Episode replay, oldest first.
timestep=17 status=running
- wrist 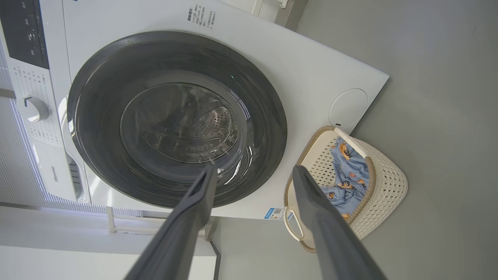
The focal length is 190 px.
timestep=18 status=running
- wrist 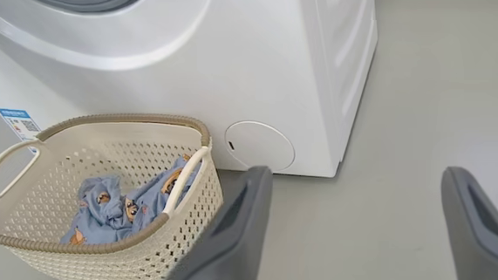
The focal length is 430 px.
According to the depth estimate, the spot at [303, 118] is 57.2 cm from the camera.
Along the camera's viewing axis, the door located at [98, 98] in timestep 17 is 35.4 cm out.
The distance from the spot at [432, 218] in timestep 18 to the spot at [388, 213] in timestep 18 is 6.0 cm.
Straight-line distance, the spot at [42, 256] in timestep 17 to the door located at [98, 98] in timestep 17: 186.3 cm.
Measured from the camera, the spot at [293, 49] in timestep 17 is 38.9 cm away.
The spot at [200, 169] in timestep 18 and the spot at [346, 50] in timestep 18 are 28.1 cm apart.
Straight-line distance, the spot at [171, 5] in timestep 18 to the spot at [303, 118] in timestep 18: 21.4 cm.
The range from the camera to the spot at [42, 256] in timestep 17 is 134.1 cm.
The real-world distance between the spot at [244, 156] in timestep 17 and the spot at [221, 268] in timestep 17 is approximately 145.8 cm.
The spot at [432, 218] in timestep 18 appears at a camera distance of 55.9 cm.
